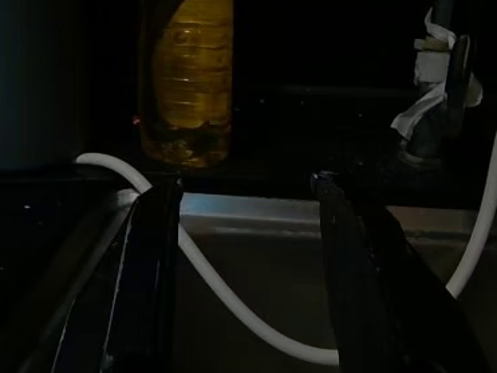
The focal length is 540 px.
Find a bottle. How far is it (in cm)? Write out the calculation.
Position in the image: (190, 52)
Edges: (141, 14), (234, 16)
Size in pixels = sqrt((234 - 141)^2 + (16 - 14)^2) = 93 px
Physical size ≈ 7.9 cm
Depth = focal length * physical size / size in pixels = 540 * 7.9 / 93 = 45.9 cm
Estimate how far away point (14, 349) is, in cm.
27.9
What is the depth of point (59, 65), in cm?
42.5
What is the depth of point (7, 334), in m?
0.28
